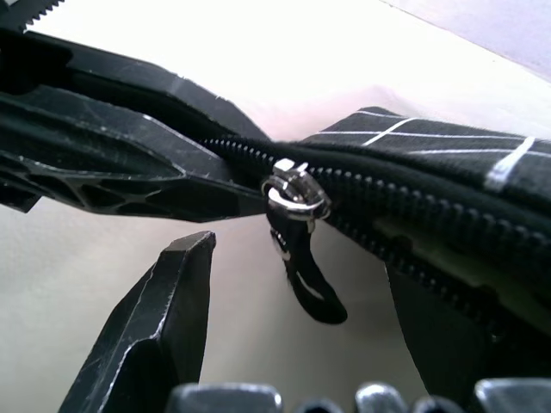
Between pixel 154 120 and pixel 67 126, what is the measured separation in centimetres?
1.6

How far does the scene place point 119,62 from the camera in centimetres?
7.0

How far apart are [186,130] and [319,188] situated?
31 mm

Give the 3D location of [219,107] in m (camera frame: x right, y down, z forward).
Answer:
(-0.011, -0.021, 0.074)

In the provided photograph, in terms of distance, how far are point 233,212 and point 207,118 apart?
21 mm

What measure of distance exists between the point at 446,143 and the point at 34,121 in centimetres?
8.0

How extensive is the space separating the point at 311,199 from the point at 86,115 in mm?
46

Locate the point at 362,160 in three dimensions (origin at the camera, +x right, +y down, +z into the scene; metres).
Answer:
(0.017, -0.008, 0.062)

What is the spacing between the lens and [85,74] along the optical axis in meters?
0.068

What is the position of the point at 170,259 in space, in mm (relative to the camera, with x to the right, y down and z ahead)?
(-23, 12, 76)

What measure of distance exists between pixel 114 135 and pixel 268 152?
29mm

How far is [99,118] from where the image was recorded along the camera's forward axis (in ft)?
0.212

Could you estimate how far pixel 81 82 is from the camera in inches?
2.73

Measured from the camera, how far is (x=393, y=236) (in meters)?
0.063

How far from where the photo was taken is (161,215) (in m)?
0.077

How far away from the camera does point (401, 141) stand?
0.068 m

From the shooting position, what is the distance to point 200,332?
7.7 centimetres

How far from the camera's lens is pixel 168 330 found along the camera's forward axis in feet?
0.202
